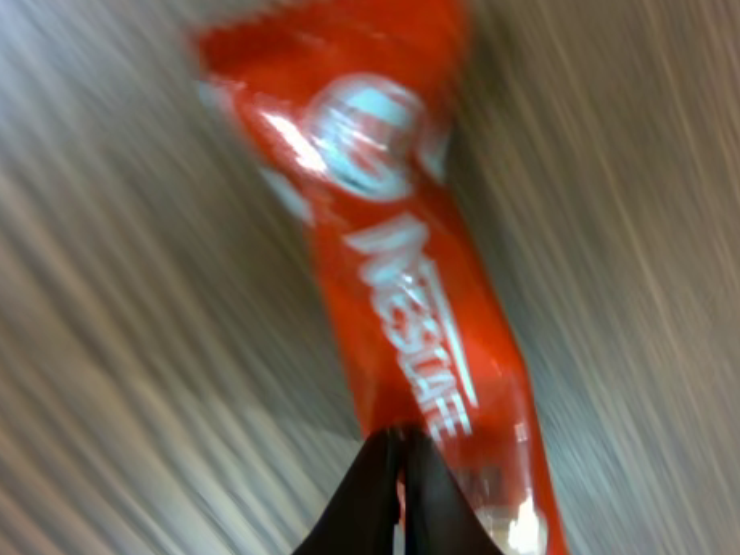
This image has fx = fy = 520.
Tell me how far into the scene the red-orange plastic packet sits, measured from the camera. That's 0.070 m.
Do the fingers need to come up or go down in the wrist cam's view to aim at the red-orange plastic packet? Up, in the image.
How much do the fingers need to go left or right to get in line with the red-orange plastic packet? For the red-orange plastic packet: 0.009 m to the left.
